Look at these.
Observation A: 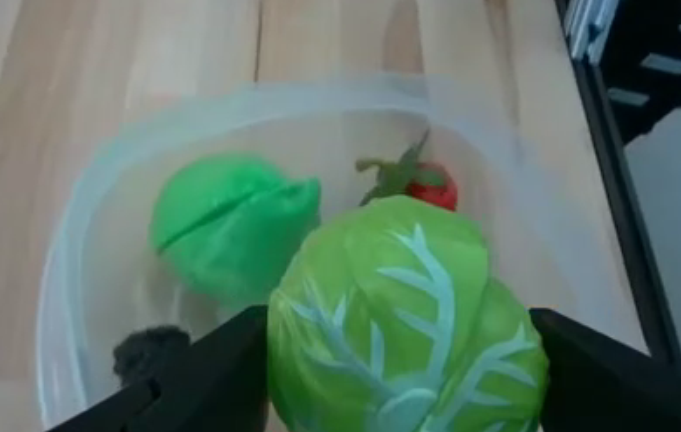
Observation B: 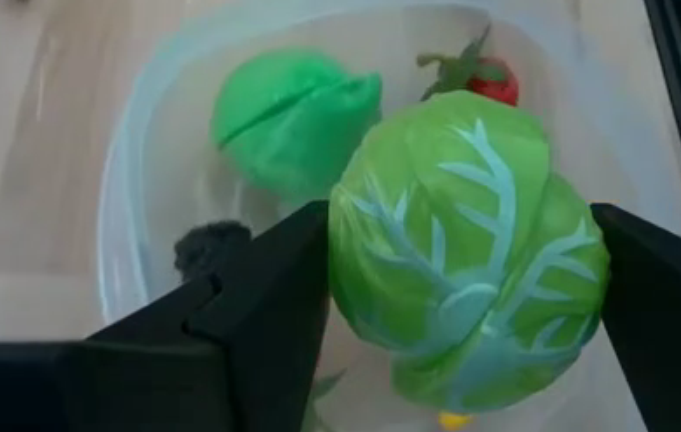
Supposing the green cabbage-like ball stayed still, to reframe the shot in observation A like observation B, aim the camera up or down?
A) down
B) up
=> A) down
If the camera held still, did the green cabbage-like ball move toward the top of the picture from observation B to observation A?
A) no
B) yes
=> A) no
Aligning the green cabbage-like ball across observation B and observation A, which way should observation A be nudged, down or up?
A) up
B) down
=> A) up
